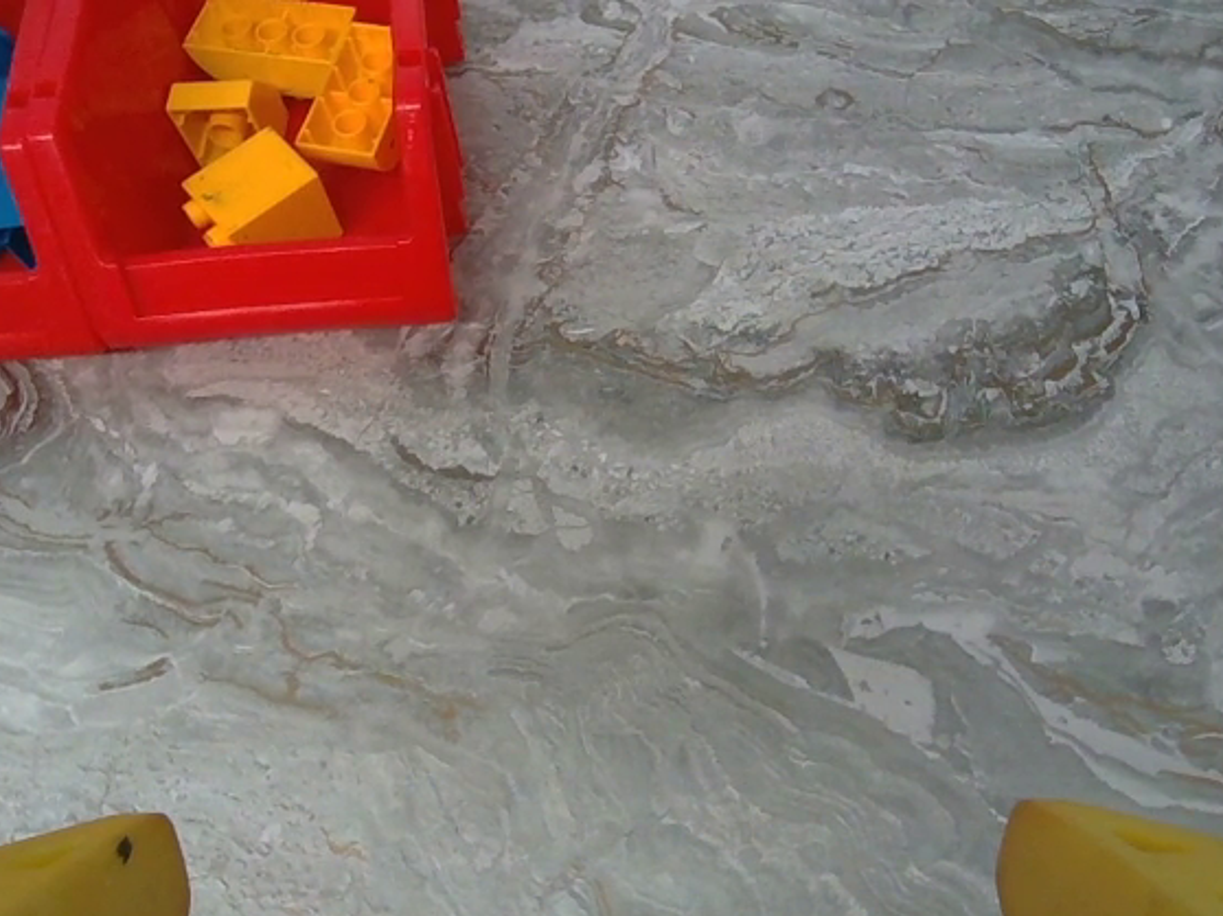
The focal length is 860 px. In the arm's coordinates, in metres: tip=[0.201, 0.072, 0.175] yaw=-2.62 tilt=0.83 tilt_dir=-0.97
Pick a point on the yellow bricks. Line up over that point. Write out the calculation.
Yellow bricks: pixel (261, 189)
Going straight down, the gripper lands at: (637, 864)
Error right in the image ≈ -0.122 m
Error up in the image ≈ 0.221 m
Image right, in the arm's axes = (cos(yaw), sin(yaw)) = (cos(-2.62), sin(-2.62)) = (-0.867, -0.498)
Image up, in the arm's axes = (-sin(yaw), cos(yaw)) = (0.498, -0.867)
Move = error right * image right + error up * image up = -0.122 * (-0.867, -0.498) + 0.221 * (0.498, -0.867) = (0.216, -0.131) m
New position = tip + move = (0.201, 0.072) + (0.216, -0.131) = (0.417, -0.059) m
Length of the move = sqrt(0.216^2 + (-0.131)^2) = 0.253 m
Lined up to begin with (within 0.02 m)? 0.253 >= 0.02, so no
